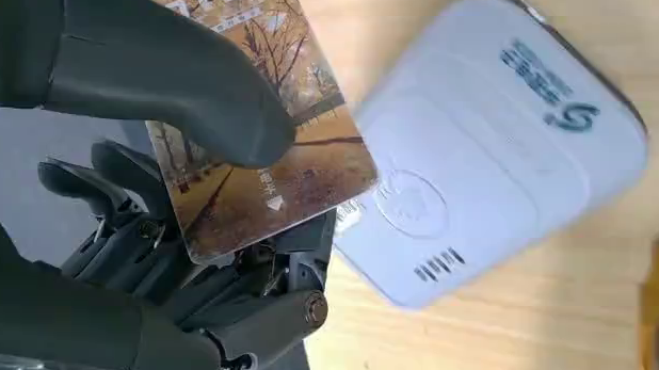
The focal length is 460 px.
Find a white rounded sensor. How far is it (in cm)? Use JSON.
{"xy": [494, 140], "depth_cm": 17.2}
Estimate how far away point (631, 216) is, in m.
0.19
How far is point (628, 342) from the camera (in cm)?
21.2
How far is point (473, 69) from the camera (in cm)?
16.7
